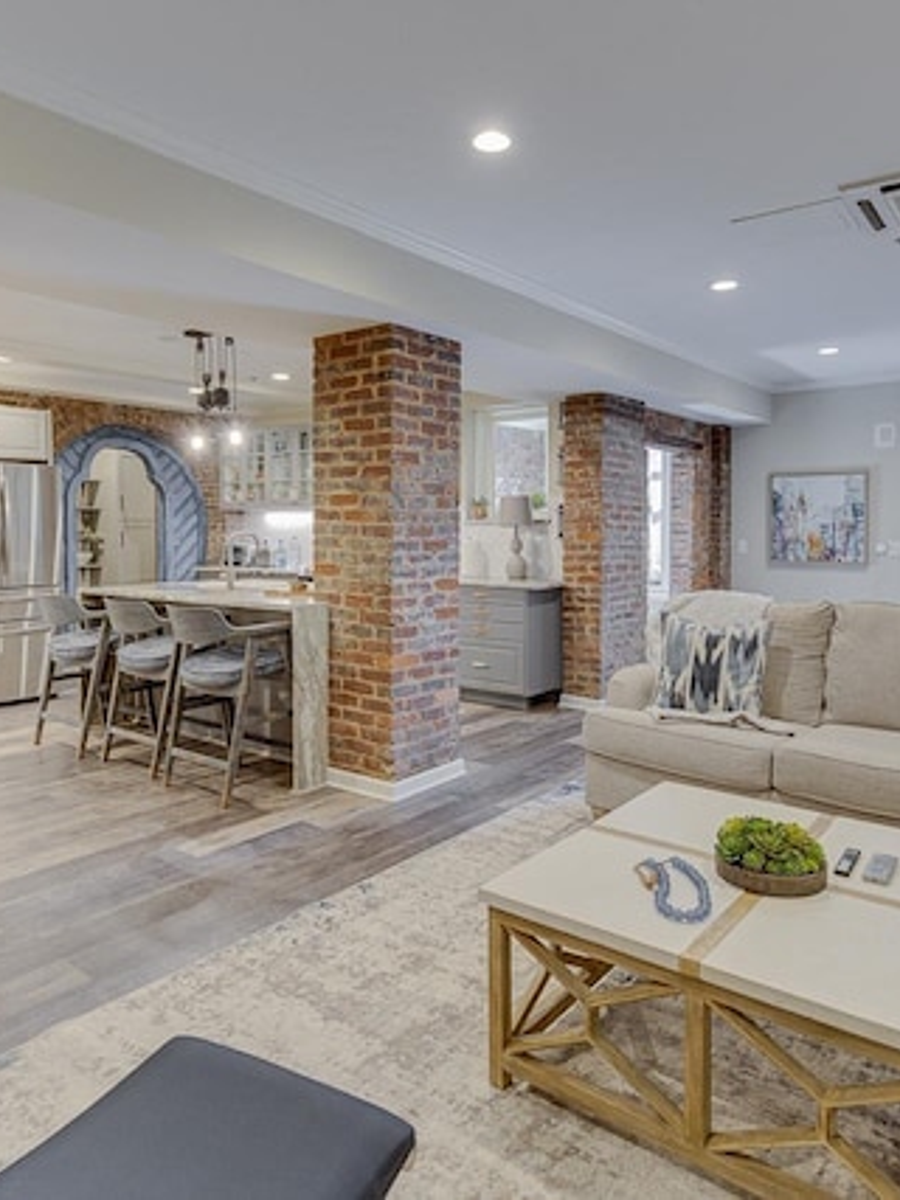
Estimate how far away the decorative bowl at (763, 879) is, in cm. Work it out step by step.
Opposite edges: (717, 874), (826, 885)
True size ≈ 24.6 cm
Size in the image = √((826 - 717)² + (885 - 874)²) = 110 px
Focal length ≈ 870 px
Distance = focal length × true size / size in the image = 870 × 24.6 / 110 = 194.6 cm
